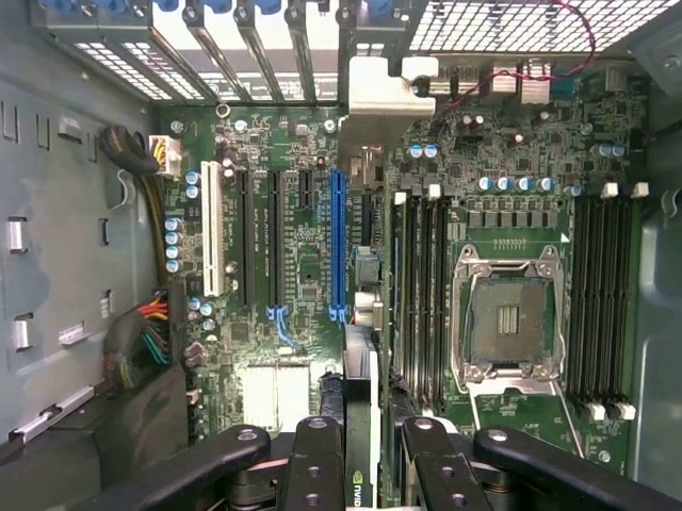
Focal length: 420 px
<question>Which is further into the scene, the motherboard seen at (288, 266) or pixel (58, 50)?</question>
<answer>motherboard seen at (288, 266)</answer>
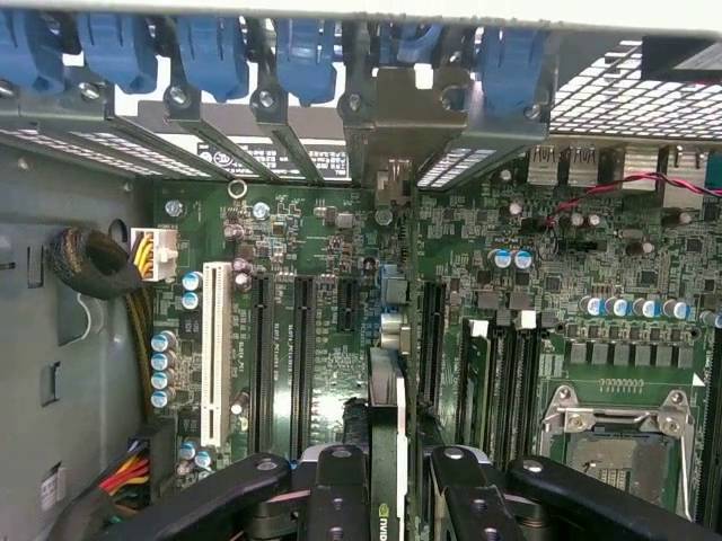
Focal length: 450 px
<question>Which is further into the scene, the motherboard seen at (328, 259) or the gpu seen at (386, 433)?</question>
<answer>motherboard</answer>
